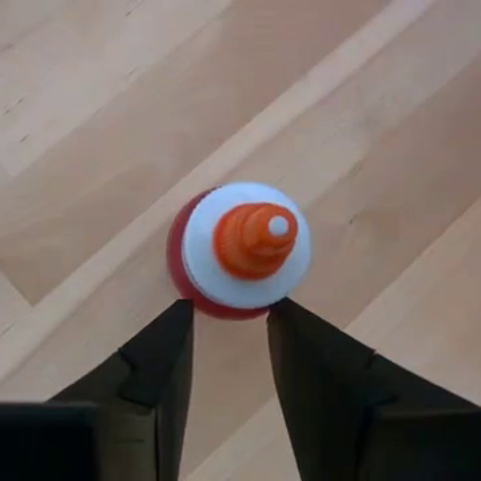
How distant is the red-capped food coloring bottle located at (238, 246) from the gripper fingertips?
3.1 centimetres
